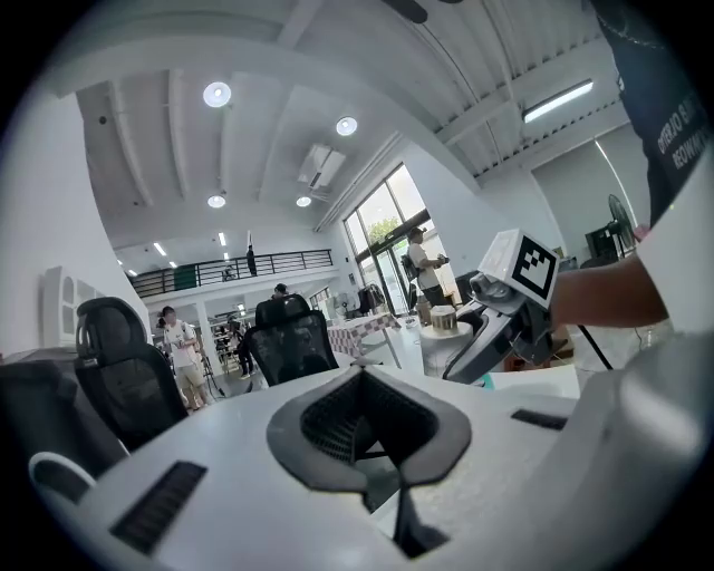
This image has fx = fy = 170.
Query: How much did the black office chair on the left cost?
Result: Can't tell from the photo.
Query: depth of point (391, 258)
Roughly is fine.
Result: 17 ft
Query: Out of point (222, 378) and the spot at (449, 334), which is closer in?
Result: the spot at (449, 334)
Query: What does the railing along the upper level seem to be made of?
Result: The railing seems to be made of dark-painted metal.
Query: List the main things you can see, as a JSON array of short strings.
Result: ["gripper jaws", "office chairs", "people", "ceiling lights", "railing", "windows", "standing fan", "black and white square marker", "checkered tablecloth"]
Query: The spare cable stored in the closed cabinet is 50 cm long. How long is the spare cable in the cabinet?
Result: 50 cm
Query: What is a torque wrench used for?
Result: A torque wrench is used to tighten a bolt or nut to a set amount of torque.
